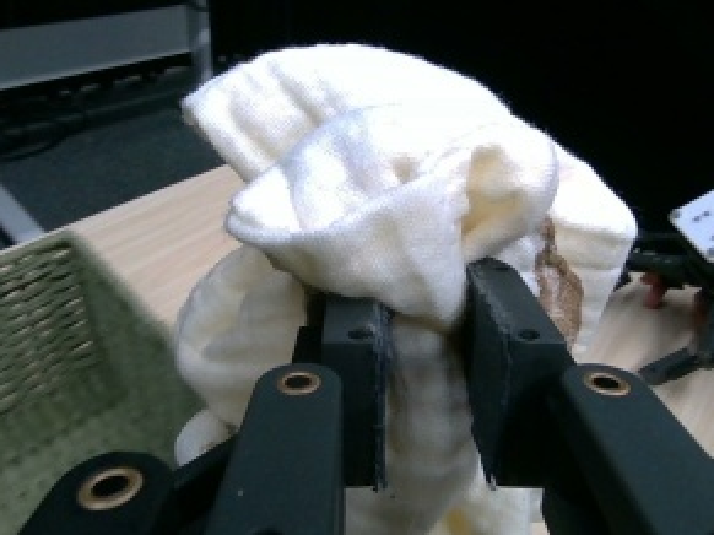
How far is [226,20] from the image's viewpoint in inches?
80.21

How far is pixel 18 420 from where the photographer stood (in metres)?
0.334

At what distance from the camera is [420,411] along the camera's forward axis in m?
0.096

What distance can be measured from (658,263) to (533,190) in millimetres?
419

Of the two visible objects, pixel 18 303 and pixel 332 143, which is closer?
pixel 332 143

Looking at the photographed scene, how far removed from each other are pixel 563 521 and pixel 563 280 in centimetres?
5.7

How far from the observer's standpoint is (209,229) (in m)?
0.493

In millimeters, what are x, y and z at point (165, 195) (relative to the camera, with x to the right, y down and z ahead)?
(-185, -70, 520)

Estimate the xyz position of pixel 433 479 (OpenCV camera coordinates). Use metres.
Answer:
(0.014, 0.039, 0.097)

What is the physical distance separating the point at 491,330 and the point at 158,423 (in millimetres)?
298

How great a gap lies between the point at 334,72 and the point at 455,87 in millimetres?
25

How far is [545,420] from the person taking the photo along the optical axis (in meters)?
0.076

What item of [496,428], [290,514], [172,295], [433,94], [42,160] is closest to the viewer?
[290,514]

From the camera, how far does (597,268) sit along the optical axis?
0.116 metres

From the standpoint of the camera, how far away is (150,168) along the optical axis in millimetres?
1714

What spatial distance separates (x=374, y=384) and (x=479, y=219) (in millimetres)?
37

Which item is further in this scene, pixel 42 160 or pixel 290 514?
pixel 42 160

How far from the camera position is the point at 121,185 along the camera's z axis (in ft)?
5.356

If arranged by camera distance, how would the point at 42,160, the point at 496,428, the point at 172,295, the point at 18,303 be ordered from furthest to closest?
the point at 42,160
the point at 172,295
the point at 18,303
the point at 496,428

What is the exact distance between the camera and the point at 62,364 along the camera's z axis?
13.58 inches

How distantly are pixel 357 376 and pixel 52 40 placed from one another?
1.891 metres

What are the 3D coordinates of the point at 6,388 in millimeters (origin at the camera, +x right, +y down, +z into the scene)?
(-210, 73, 324)

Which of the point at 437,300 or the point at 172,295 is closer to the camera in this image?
the point at 437,300
